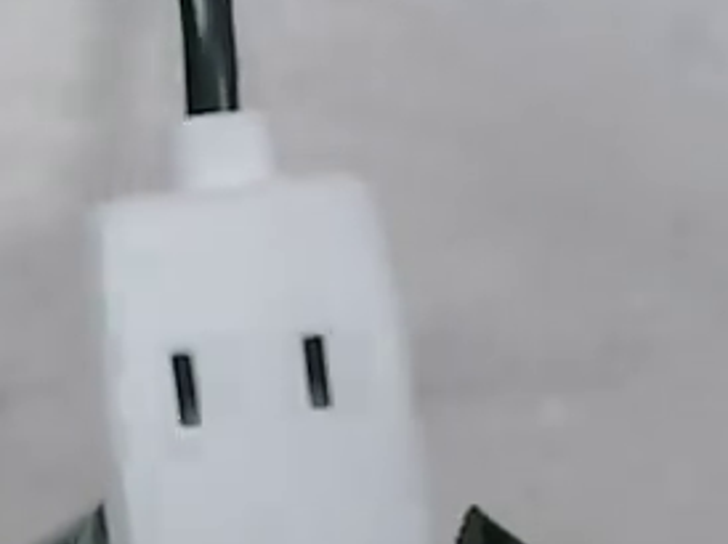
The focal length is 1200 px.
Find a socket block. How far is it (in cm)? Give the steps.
Pixel: (256, 388)
Edges: (112, 460), (415, 423)
Size in the image = sqrt((415 - 112)^2 + (460 - 423)^2) = 305 px
True size ≈ 2.7 cm
Distance from the camera = focal length * true size / size in the image = 1200 * 2.7 / 305 = 10.6 cm
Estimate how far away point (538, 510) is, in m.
0.156
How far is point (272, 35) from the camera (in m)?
0.138
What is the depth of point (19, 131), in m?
0.144
